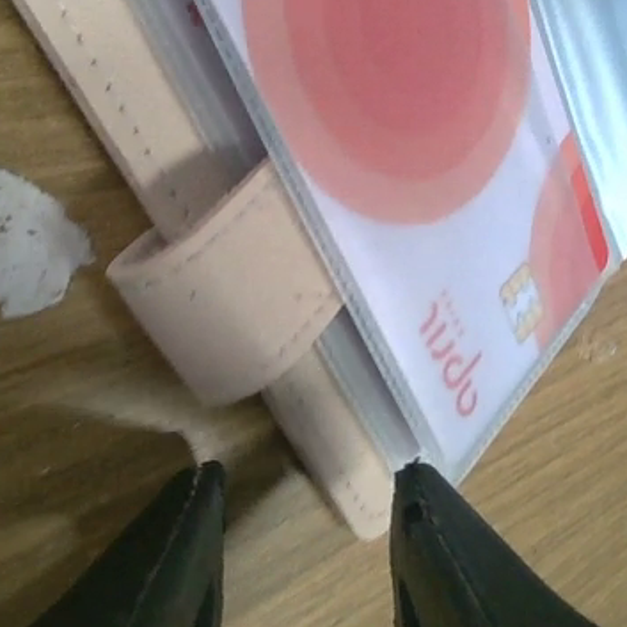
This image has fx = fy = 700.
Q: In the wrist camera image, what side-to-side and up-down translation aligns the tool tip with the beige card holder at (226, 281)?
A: About 9 mm left and 35 mm up.
